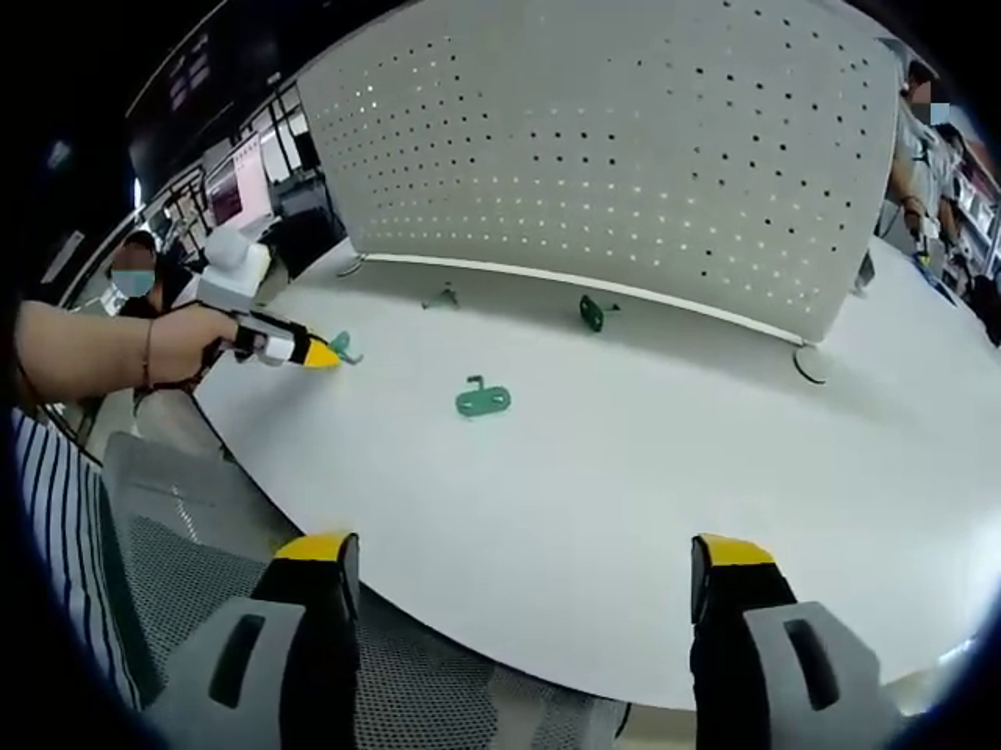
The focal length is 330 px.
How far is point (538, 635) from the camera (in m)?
0.16
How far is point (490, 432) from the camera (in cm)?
26.5
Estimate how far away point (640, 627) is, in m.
0.16
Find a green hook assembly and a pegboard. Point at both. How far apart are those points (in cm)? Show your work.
Green hook assembly: pixel (491, 399), depth ≈ 26.7 cm
Pegboard: pixel (693, 149), depth ≈ 20.2 cm
Difference in the image plane ≈ 27.5 cm
Depth difference = 26.7 − 20.2 = 6.5 cm
Distance = √(difference in the image plane² + depth difference²) = √(27.5² + 6.5²) = 28.3 cm
